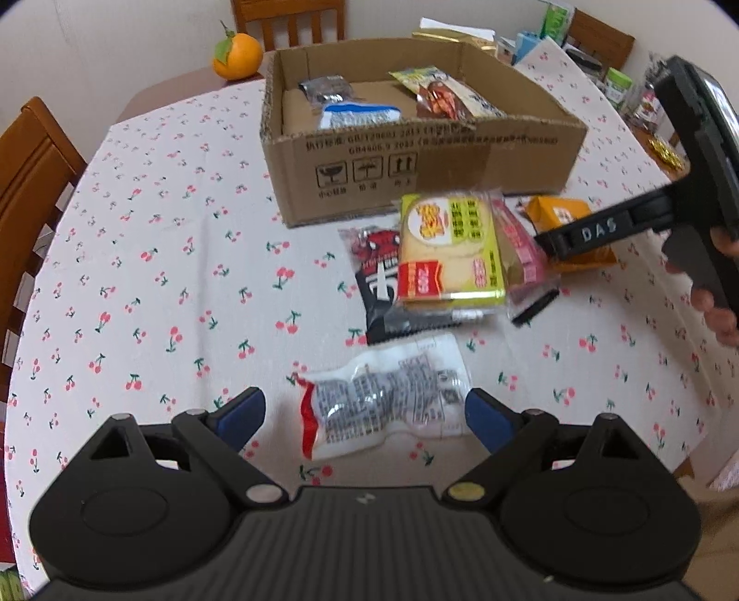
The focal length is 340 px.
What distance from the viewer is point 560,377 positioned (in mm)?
185

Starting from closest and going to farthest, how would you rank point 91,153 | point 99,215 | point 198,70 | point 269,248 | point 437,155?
point 437,155 < point 269,248 < point 99,215 < point 198,70 < point 91,153

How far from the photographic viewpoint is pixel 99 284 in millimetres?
221

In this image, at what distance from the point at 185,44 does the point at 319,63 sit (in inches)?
38.71

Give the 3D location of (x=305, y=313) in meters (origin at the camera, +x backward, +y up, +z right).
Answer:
(-0.209, -0.002, -0.037)

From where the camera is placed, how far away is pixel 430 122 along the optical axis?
0.19 metres

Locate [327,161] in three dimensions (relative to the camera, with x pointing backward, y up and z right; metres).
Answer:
(-0.199, 0.093, -0.024)

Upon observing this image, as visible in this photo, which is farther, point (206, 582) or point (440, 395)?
point (440, 395)

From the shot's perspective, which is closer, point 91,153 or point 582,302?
point 582,302

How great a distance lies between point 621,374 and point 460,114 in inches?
9.70

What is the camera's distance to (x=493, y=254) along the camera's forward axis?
0.17m

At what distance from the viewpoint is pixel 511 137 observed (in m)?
0.21

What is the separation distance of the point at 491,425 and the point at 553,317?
132mm

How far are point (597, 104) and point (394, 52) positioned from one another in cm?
33.0

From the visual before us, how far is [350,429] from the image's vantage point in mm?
163

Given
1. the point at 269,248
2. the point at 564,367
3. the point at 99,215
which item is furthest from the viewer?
the point at 99,215

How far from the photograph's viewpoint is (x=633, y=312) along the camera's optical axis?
0.685ft

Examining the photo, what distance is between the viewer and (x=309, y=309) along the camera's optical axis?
8.26 inches

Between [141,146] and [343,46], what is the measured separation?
277 millimetres

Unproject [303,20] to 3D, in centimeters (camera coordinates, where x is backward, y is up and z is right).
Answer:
(-84.6, 98.5, -21.1)

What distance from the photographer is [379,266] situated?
0.678ft

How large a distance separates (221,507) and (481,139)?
0.793 feet

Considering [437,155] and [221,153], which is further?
[221,153]
